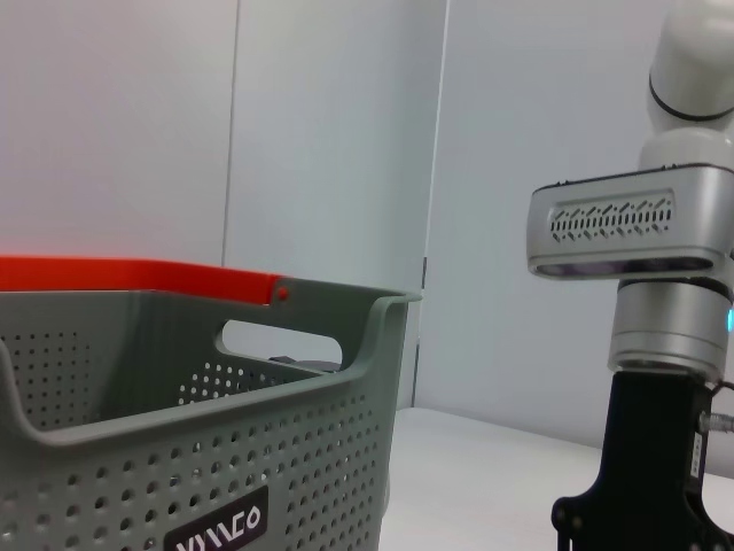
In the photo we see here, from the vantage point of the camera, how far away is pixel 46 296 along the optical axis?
474 mm

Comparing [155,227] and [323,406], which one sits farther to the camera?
[155,227]

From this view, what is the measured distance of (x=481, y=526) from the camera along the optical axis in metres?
0.575

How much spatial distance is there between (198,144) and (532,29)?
49.8cm

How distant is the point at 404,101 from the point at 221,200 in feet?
1.092

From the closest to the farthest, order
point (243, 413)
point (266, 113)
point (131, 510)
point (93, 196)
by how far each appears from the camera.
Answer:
point (131, 510)
point (243, 413)
point (93, 196)
point (266, 113)

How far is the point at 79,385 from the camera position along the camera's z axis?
0.501m

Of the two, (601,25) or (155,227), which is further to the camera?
(601,25)

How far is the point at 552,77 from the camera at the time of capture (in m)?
0.870

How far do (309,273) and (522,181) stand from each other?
32.5 cm

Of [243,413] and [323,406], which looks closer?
[243,413]

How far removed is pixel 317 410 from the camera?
0.330 meters

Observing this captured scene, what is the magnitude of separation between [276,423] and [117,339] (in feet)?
0.858

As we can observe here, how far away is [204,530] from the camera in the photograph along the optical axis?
273 mm

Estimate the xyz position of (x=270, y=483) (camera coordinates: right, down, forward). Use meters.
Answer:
(-0.039, 0.089, 0.305)

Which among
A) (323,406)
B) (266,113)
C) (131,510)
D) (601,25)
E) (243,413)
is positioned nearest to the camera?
(131,510)

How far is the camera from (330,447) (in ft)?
1.143

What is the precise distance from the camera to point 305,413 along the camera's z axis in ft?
1.056

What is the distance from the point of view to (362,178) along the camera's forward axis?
0.804 meters

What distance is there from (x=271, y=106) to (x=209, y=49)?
8.9cm

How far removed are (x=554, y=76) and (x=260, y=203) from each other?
0.433 meters

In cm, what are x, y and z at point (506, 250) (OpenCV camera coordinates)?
(19.0, -3.8, 90.6)

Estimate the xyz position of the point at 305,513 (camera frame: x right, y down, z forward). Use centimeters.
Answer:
(-2.6, 11.1, 33.3)
